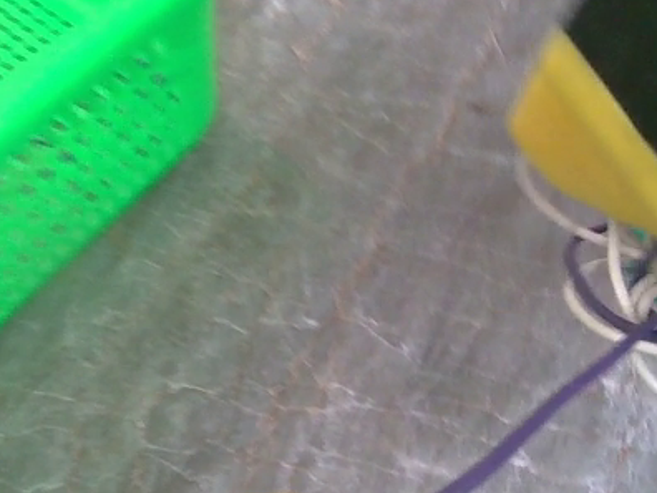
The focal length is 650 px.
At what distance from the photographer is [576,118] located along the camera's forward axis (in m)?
0.094

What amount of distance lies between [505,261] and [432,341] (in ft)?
0.121

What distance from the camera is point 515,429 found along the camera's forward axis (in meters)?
0.192

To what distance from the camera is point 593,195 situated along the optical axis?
0.350 ft

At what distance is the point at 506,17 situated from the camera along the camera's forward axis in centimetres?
27.1

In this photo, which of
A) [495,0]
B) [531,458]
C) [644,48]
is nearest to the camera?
[644,48]

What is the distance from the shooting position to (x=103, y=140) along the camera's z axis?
0.188m

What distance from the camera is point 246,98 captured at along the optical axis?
26.3 cm

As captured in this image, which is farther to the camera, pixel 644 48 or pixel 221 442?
pixel 221 442

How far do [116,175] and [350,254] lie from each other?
0.082 meters

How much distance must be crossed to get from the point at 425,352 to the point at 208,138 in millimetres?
118

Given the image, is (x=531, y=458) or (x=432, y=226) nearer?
(x=531, y=458)

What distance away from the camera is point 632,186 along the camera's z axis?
9.3 centimetres

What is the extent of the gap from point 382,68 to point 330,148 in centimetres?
4.2

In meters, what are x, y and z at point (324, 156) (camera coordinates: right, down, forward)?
(-0.002, -0.033, 0.246)

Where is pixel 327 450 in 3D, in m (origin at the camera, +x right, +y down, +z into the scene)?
(0.000, 0.061, 0.193)

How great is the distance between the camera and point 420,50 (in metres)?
0.267

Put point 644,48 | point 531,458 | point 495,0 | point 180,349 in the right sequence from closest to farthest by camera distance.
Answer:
point 644,48 < point 531,458 < point 180,349 < point 495,0

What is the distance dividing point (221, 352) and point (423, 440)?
69 millimetres

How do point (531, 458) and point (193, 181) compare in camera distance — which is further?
point (193, 181)

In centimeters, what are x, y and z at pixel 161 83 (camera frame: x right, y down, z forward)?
(-5.0, -4.9, 19.4)

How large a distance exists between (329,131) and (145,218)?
76 mm

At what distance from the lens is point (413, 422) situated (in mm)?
196
